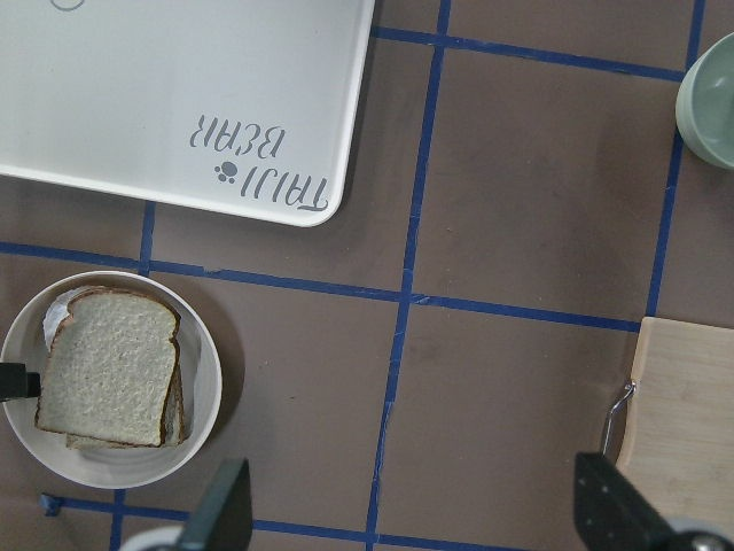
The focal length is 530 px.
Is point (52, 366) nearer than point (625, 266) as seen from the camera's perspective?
Yes

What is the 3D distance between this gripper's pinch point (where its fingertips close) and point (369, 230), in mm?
353

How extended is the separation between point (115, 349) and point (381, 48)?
1.171 ft

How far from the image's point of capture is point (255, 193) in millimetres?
491

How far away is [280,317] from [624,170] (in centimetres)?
35.1

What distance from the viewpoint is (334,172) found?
1.609 feet

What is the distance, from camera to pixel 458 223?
500 mm

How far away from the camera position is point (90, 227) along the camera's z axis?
492 mm

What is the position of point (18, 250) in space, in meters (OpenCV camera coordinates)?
(-0.325, -0.023, 0.493)

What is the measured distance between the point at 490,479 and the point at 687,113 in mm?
377

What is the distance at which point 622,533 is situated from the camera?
0.385ft

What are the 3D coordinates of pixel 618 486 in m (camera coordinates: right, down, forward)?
(0.058, 0.049, 0.124)

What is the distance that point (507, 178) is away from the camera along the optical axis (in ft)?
1.63

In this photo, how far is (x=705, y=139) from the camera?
0.49 m

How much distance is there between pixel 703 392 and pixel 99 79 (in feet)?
2.07

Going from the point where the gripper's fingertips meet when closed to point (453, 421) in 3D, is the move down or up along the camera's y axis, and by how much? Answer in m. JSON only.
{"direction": "down", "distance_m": 0.083}

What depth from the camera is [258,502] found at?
1.690ft

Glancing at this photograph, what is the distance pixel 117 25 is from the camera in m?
0.48

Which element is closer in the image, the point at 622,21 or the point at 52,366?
the point at 52,366

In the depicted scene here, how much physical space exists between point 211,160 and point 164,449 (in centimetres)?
27.4

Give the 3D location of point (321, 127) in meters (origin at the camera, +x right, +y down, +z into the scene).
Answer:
(-0.044, -0.135, 0.488)

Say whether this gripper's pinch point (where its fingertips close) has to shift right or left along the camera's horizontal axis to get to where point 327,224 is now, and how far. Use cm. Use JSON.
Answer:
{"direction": "left", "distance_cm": 5.1}

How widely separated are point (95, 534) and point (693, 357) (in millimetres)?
597

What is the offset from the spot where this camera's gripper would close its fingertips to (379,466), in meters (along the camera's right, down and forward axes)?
(-0.002, 0.127, 0.356)
